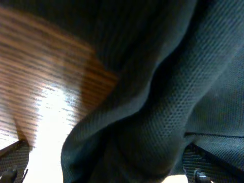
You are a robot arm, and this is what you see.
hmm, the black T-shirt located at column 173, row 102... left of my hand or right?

Right.

